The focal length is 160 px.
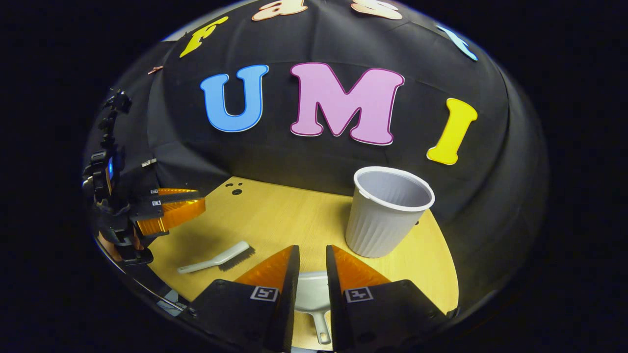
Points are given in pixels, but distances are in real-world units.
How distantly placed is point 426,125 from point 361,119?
256mm

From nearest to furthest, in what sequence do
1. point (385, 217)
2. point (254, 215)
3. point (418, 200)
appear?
point (385, 217) → point (418, 200) → point (254, 215)

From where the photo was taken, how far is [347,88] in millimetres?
416

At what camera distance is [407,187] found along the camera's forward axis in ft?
1.514

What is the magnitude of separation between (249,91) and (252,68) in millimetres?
107

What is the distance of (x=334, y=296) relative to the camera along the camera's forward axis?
0.244 feet

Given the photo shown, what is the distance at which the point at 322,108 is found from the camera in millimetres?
471

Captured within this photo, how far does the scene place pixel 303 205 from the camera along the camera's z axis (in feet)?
2.224

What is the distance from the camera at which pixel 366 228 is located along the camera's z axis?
369 mm

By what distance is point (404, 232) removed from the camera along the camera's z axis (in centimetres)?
34.2

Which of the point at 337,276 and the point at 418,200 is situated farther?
the point at 418,200

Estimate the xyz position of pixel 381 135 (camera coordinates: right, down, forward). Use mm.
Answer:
(236, -182, 499)

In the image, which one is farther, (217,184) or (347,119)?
(217,184)

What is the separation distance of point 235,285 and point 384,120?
22.88 inches

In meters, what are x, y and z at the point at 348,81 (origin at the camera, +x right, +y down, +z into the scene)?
(0.108, -0.360, 0.399)

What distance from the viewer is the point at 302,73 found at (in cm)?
39.7

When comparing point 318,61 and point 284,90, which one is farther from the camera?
point 284,90

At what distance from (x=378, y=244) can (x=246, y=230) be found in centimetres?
44.5

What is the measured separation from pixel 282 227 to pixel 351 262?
0.463 metres

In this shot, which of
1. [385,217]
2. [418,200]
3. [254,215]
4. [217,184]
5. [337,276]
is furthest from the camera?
[217,184]

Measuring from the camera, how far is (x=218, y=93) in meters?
0.457

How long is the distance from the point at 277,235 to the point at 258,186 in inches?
15.17

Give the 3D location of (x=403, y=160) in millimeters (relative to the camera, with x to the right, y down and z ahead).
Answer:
(349, -91, 543)
